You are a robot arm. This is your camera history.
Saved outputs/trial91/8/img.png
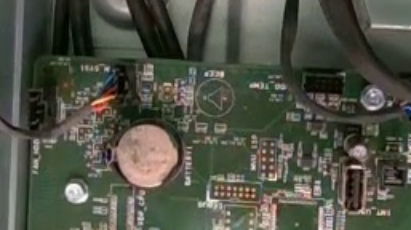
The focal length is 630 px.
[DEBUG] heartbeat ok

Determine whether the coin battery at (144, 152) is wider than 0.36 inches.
yep
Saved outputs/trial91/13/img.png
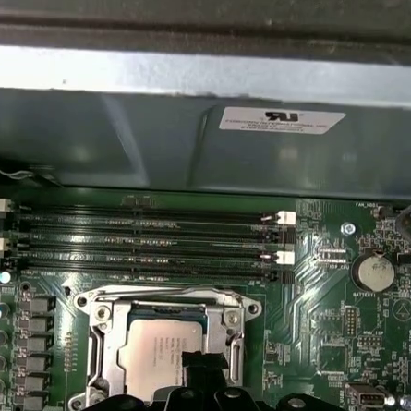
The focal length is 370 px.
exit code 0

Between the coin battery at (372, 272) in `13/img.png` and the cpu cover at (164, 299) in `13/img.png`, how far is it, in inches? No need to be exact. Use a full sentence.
The estimated distance from the coin battery at (372, 272) in `13/img.png` to the cpu cover at (164, 299) in `13/img.png` is 5 inches.
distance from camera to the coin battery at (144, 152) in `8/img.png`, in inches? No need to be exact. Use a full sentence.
The coin battery at (144, 152) in `8/img.png` sits 8 inches from the camera.
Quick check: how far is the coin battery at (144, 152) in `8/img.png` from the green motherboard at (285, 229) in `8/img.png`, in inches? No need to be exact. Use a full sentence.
The straight-line distance between the coin battery at (144, 152) in `8/img.png` and the green motherboard at (285, 229) in `8/img.png` is 2 inches.
